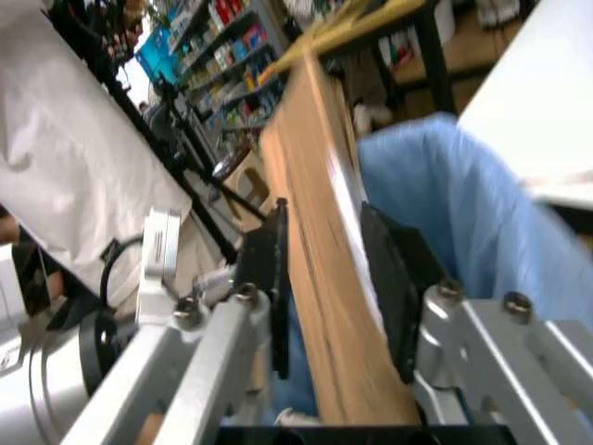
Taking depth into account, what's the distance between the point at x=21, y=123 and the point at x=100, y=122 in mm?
146 mm.
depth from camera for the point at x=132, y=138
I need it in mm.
767 mm.
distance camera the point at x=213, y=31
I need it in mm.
2785 mm.
